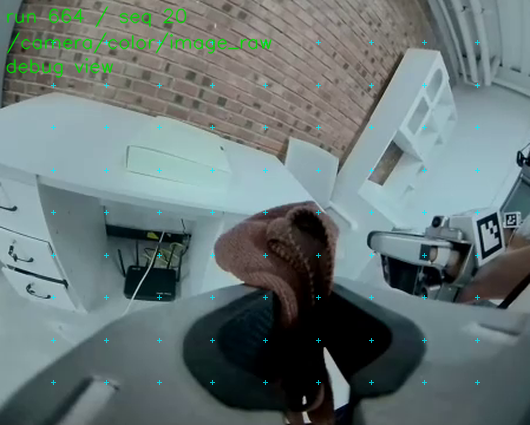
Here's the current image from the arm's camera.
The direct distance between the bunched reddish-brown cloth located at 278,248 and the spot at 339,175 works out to 51.3 inches.
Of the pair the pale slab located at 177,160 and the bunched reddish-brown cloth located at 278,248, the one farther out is the pale slab.
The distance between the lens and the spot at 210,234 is 24.0 inches.
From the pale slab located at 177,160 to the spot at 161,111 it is 22.6 inches.
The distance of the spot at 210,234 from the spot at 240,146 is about 20.2 inches.
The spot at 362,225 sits 41.5 inches from the camera.
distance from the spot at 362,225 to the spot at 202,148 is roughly 40.3 inches
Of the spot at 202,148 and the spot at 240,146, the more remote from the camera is the spot at 240,146.
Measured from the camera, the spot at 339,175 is 48.8 inches away.
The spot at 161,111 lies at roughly 28.8 inches from the camera.
